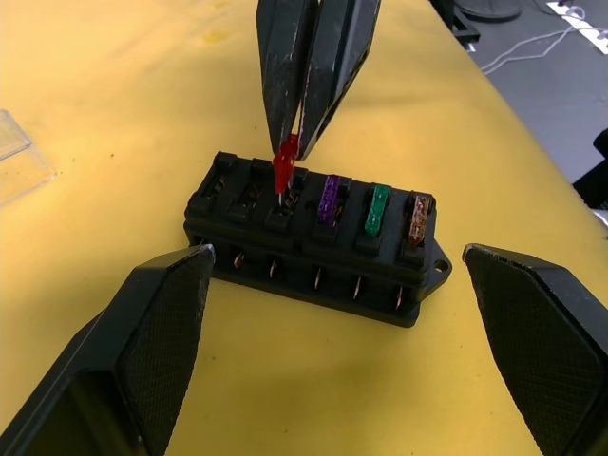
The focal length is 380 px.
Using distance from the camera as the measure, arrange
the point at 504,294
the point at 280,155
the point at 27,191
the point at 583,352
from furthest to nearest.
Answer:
1. the point at 27,191
2. the point at 280,155
3. the point at 504,294
4. the point at 583,352

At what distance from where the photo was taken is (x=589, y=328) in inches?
2.39

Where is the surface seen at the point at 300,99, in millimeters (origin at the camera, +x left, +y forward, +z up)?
(1, 120, 42)

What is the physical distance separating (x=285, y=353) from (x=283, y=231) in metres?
0.045

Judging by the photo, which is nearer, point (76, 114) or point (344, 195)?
point (344, 195)

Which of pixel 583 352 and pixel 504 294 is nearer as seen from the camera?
pixel 583 352

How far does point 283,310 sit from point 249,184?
0.052 m

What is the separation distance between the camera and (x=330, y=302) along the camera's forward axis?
0.144 m

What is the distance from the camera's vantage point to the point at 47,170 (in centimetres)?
18.0

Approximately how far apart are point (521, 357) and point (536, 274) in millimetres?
17

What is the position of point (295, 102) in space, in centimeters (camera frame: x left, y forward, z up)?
(0.2, 11.4, 3.9)

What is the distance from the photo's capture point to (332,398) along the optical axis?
12.7cm

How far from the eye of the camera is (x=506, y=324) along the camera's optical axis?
8.0cm

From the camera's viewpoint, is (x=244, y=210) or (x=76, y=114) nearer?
(x=244, y=210)

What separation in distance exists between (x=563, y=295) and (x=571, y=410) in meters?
0.019

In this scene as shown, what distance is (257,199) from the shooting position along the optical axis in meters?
0.145

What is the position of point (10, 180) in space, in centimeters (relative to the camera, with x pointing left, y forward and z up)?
(14.2, 17.7, 2.4)

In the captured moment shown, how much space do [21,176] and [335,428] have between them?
0.183m

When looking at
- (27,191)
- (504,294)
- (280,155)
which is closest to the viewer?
(504,294)

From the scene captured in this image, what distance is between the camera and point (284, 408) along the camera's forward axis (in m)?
0.124

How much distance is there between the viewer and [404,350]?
13.8 centimetres

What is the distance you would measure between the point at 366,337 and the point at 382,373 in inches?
0.56

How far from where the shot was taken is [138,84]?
0.222 metres
